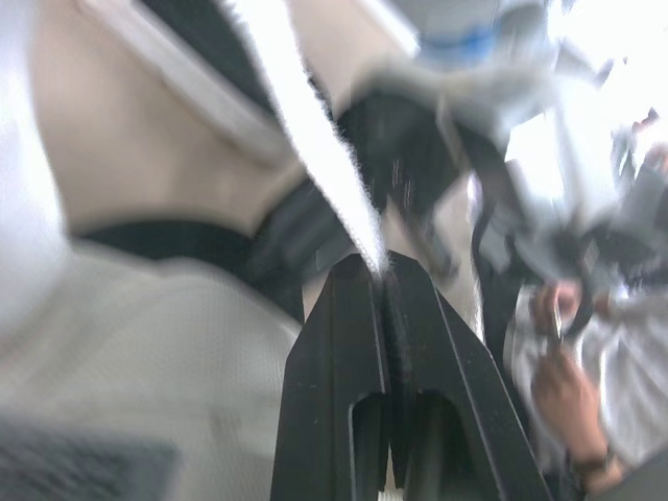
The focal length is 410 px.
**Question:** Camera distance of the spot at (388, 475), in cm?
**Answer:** 6.6 centimetres.

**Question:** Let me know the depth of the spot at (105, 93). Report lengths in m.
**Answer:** 0.193 metres.

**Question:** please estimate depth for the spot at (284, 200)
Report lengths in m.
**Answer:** 0.160 metres.

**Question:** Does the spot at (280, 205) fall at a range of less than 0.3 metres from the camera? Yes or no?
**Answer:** Yes.

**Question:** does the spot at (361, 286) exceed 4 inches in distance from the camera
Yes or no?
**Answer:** No.

